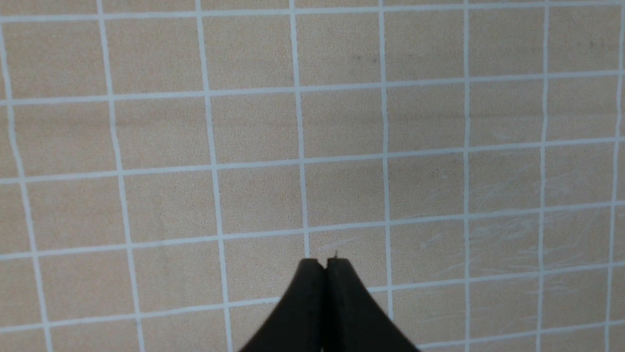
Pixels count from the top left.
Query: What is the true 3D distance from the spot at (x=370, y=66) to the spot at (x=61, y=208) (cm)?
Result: 17.6
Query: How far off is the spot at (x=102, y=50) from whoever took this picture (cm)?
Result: 22.0
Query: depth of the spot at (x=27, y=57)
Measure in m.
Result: 0.216
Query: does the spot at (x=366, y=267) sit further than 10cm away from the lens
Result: Yes.
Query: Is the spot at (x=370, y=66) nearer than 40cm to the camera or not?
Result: Yes.
